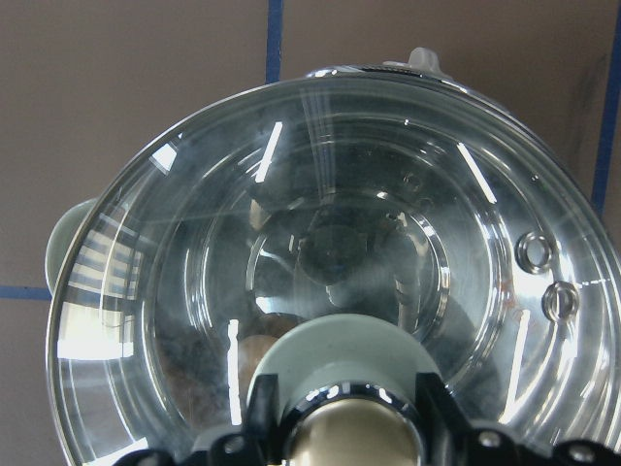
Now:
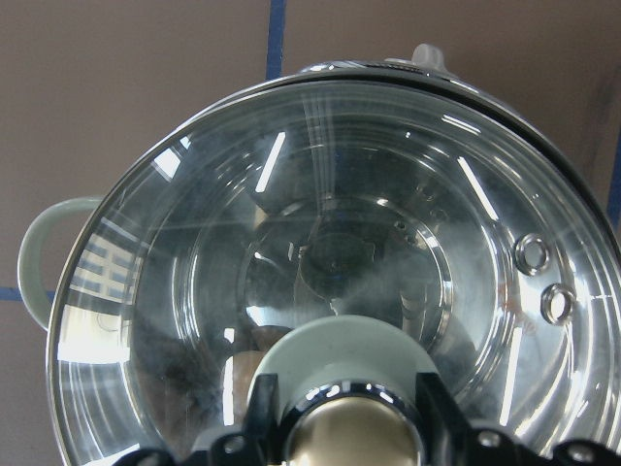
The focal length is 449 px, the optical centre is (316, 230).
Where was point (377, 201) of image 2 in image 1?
[377, 194]
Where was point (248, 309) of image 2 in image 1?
[255, 298]
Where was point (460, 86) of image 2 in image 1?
[454, 87]
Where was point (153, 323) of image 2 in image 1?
[171, 315]
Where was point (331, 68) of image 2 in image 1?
[331, 74]
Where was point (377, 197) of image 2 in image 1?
[377, 191]
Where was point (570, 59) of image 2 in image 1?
[554, 55]
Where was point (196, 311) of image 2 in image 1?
[209, 302]
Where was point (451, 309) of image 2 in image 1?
[449, 292]
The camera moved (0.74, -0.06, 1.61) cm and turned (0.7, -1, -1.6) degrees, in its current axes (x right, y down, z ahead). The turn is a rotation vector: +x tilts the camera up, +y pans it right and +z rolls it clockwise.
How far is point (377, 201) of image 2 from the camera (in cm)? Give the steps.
Same point in image 1: (377, 194)
Lens distortion: small
Without the rotation = (377, 194) rotated by (-0.7, 1, 1.6) degrees = (386, 201)
Parallax in x = 386 − 377 = 9 px, too small to triangulate
Depth ≈ 26.9 cm
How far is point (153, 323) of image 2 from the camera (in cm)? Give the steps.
Same point in image 1: (171, 315)
Lens distortion: small
Without the rotation = (171, 315) rotated by (-0.7, 1, 1.6) degrees = (177, 316)
Parallax in x = 177 − 153 = 24 px
Pixels from centre = 177 − 316 = -139 px
Depth = (focal length × move right − pixels from centre × move ahead) ÷ parallax = (449 × 0.74 − (-139) × 1.61) ÷ 24 = (332.26 − (-223.79)) ÷ 24 = 556.05 ÷ 24 = 23.2 cm
